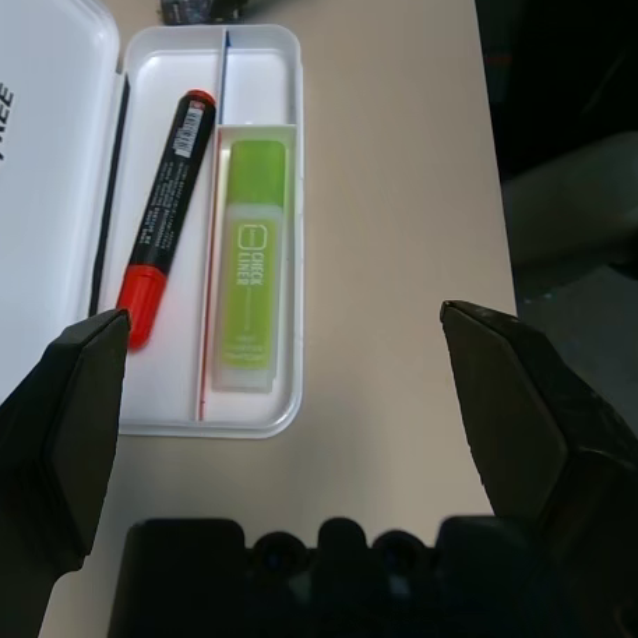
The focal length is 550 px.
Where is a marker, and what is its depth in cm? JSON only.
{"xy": [147, 274], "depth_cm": 22.1}
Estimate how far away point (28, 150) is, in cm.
21.9
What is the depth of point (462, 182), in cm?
24.9
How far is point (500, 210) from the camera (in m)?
0.244
